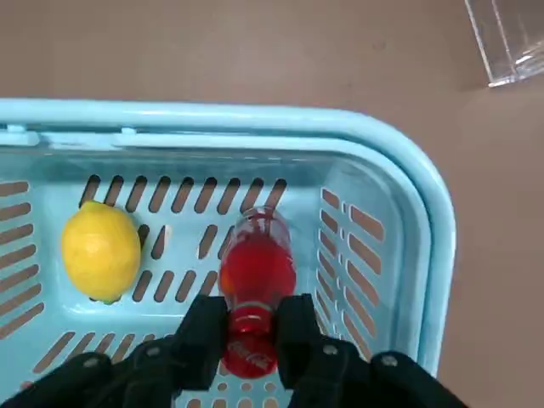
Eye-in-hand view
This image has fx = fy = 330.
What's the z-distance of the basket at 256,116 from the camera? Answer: 12.6 cm
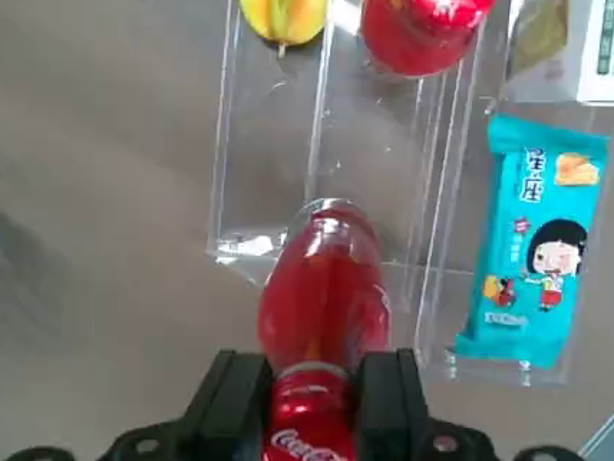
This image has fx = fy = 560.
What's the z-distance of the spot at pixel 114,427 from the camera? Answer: 50.3 cm
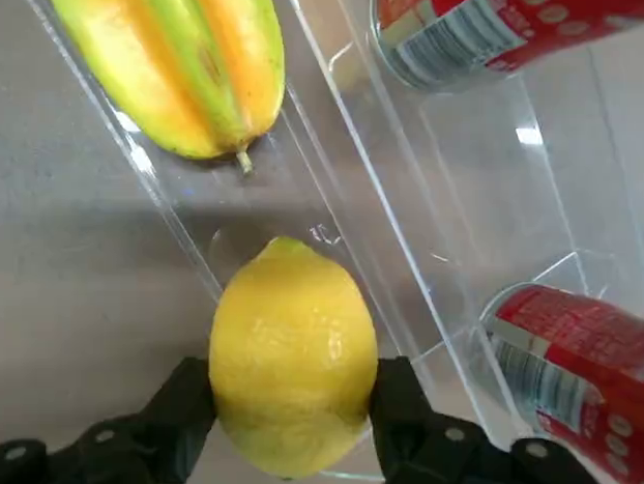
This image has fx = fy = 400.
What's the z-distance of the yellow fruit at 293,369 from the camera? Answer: 10.9 cm
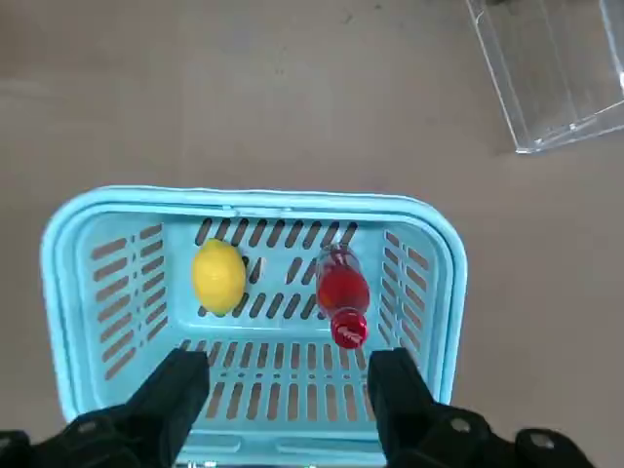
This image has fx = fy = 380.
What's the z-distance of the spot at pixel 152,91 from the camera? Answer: 42.1 cm
